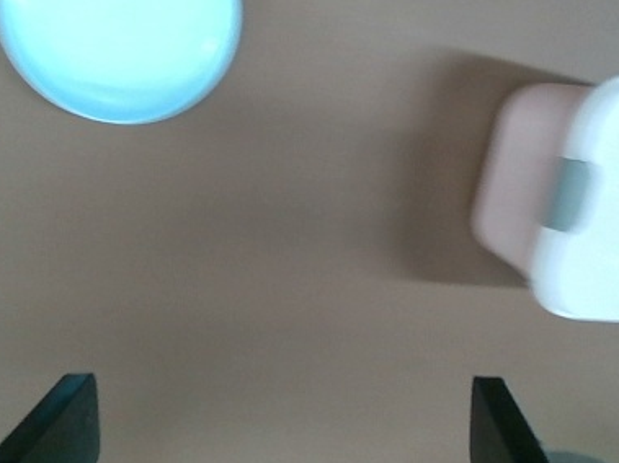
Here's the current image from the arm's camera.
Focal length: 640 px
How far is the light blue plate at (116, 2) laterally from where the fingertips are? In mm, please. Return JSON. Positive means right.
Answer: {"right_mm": -159}
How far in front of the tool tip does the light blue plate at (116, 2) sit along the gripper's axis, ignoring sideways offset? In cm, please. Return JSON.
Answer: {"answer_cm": 36.7}
